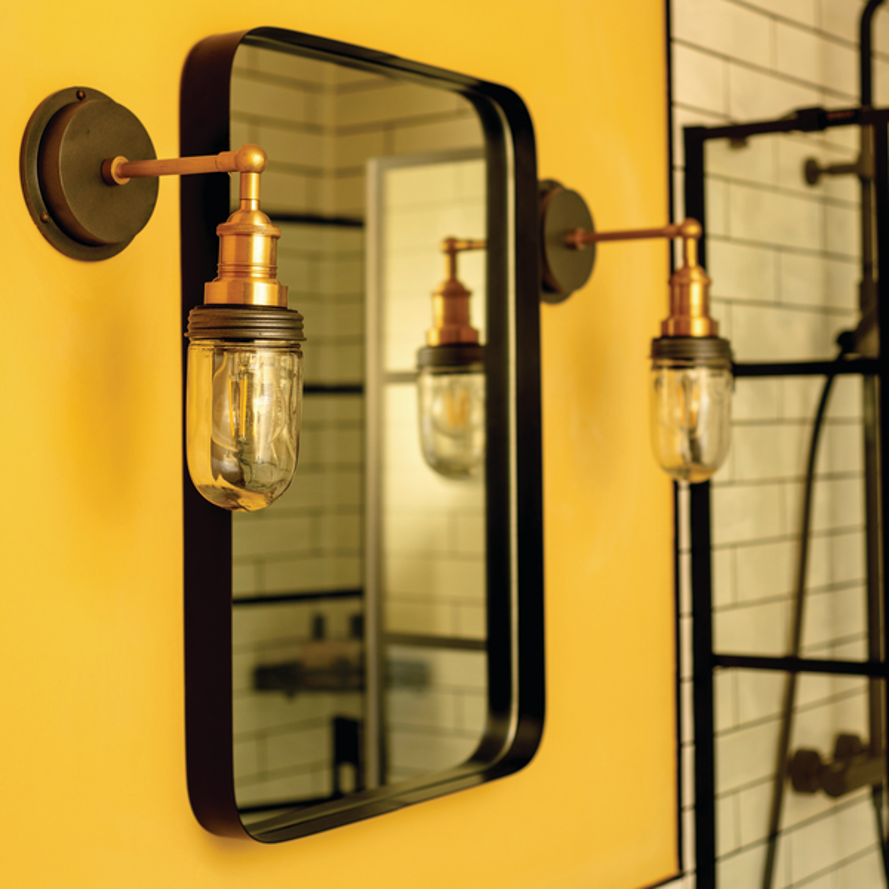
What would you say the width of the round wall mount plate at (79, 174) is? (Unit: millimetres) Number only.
110

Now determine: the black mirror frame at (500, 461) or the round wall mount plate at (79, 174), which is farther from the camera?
black mirror frame

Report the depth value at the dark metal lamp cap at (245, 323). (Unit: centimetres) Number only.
106.9

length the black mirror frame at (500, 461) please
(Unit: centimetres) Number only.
62.5

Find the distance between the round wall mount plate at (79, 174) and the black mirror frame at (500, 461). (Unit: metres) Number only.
0.484

